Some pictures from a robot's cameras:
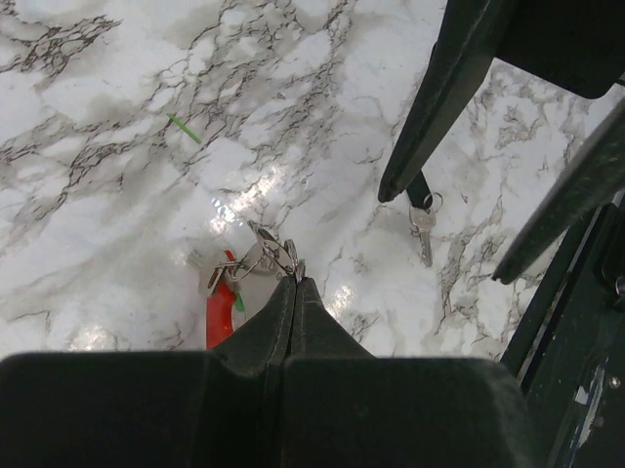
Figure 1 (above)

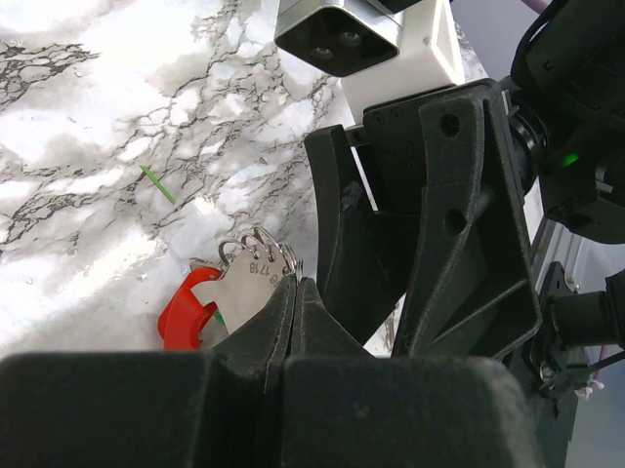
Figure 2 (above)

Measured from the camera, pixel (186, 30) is 26.8 cm away.
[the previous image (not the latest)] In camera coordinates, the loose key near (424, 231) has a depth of 31.3 cm.
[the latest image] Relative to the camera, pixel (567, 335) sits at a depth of 44.9 cm.
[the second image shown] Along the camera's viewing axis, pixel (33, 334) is 16.9 cm out.
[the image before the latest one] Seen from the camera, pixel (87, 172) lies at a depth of 22.3 cm.
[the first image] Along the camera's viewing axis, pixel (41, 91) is 22.4 cm out.
